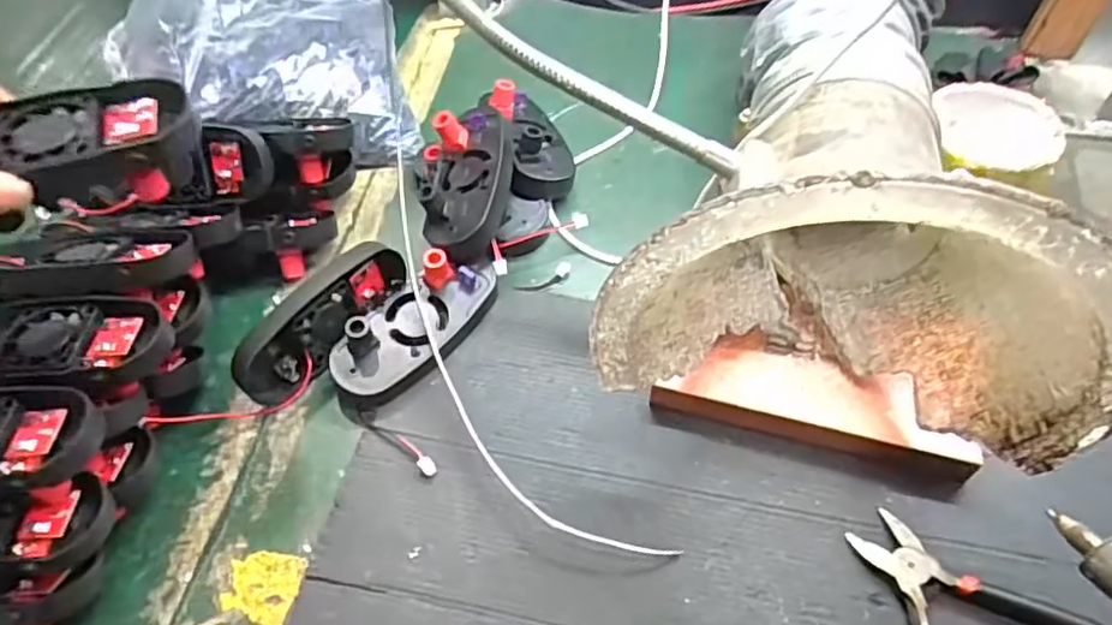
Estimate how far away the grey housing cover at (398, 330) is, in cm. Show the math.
Edges: (339, 399), (491, 267)
True size ≈ 11.9 cm
Apparent size = √((491 - 339)² + (399 - 267)²) = 201 px
Focal length ≈ 720 px
Depth = focal length · true size / apparent size = 720 · 11.9 / 201 = 42.6 cm
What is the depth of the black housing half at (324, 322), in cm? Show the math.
Edges: (243, 392), (389, 247)
True size ≈ 11.9 cm
Apparent size = √((389 - 243)² + (392 - 247)²) = 206 px
Depth = focal length · true size / apparent size = 720 · 11.9 / 206 = 41.6 cm
